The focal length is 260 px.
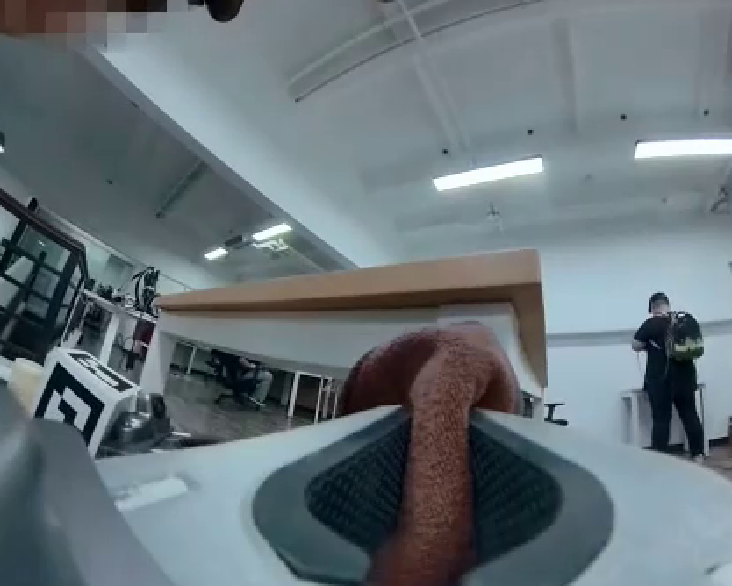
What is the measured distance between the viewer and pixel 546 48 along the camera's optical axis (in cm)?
138.5

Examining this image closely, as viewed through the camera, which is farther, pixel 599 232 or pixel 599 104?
pixel 599 232

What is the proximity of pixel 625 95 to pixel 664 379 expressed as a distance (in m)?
2.746

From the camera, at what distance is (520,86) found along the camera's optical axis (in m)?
1.806

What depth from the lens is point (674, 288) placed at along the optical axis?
5.622 ft

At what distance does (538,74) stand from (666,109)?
1488 millimetres

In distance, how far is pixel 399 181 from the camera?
127.41 inches

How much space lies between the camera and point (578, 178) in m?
2.305

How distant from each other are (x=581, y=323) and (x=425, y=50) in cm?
330.5

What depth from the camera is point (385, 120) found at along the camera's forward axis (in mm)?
2668

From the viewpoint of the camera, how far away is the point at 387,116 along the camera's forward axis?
2.619m

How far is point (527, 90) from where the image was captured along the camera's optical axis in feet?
5.927

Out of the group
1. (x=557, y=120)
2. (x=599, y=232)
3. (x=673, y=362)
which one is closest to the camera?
(x=673, y=362)

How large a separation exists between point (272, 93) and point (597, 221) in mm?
4207

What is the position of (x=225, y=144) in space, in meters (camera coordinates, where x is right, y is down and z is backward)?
(-1.283, -1.241, -2.108)

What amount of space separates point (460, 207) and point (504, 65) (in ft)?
6.441

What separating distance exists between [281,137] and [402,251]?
2.415 meters

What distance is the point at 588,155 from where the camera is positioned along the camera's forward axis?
1.995 m

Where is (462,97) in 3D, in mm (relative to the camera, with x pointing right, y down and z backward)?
(864, -1988, -2141)

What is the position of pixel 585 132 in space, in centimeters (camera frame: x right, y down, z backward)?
(221.4, -173.6, -186.3)

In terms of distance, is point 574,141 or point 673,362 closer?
point 673,362

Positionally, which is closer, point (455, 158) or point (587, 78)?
point (587, 78)

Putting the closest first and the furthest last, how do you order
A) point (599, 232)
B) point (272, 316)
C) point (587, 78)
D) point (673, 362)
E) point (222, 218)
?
1. point (272, 316)
2. point (673, 362)
3. point (587, 78)
4. point (599, 232)
5. point (222, 218)
